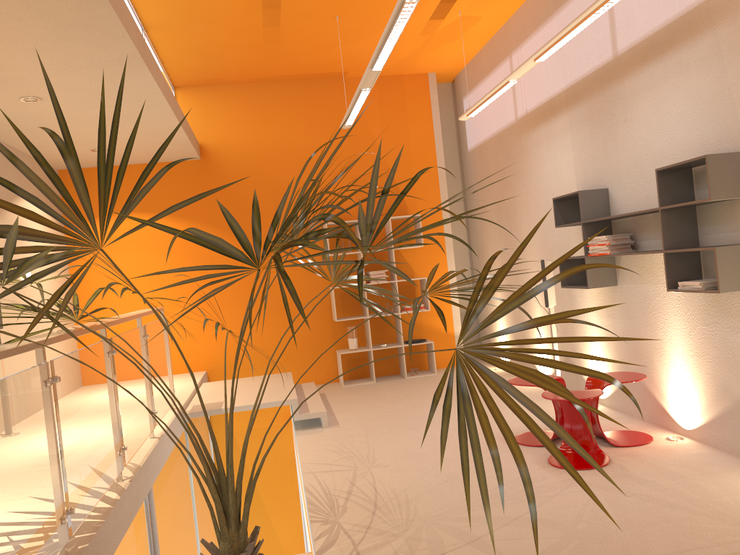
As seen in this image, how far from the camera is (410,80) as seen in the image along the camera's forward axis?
8.30 meters

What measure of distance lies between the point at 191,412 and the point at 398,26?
369 centimetres

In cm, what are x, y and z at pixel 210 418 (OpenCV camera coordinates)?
(-197, 174, 791)

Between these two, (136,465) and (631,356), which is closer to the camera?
(136,465)

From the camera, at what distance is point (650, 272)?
15.4ft

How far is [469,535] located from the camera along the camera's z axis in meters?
3.25

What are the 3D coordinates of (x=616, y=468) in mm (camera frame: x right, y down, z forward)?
(1536, 1193, 4001)

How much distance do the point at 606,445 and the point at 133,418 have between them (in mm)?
3171

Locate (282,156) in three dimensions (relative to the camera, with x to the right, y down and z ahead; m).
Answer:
(-1.09, -1.52, 8.05)

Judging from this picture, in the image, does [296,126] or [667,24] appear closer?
[667,24]

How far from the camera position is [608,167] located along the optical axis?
16.8 ft

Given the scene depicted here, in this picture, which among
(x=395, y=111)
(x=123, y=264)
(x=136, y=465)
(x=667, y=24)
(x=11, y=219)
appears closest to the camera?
(x=136, y=465)

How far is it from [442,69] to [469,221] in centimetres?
201

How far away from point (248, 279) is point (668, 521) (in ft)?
19.0

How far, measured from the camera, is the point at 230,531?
8.93ft

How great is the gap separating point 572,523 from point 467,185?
5.93 m

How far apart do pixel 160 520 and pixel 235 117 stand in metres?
5.08

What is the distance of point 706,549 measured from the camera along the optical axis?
2.86 metres

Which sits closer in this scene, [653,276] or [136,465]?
[136,465]

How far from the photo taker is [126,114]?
5573 millimetres

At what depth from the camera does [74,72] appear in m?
4.41

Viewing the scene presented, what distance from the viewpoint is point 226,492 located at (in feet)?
8.96

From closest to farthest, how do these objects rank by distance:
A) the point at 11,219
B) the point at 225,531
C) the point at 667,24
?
the point at 225,531, the point at 667,24, the point at 11,219
